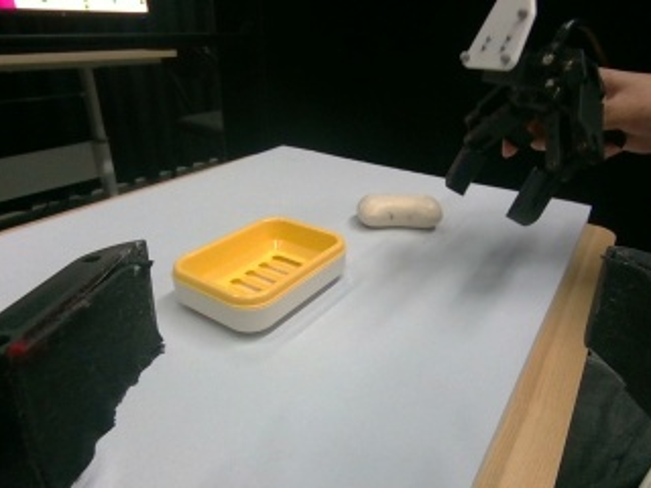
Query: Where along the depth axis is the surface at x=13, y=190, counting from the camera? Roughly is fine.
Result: Approx. 153 cm
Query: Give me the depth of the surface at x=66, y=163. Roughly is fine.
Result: Approx. 160 cm
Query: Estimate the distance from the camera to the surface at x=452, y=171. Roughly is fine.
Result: Approx. 41 cm
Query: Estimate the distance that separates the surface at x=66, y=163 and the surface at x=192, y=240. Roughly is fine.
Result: Approx. 142 cm
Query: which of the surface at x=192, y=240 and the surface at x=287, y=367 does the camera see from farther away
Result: The surface at x=192, y=240
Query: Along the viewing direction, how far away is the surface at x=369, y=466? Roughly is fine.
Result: Approx. 23 cm
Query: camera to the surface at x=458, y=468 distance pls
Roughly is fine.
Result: Approx. 23 cm
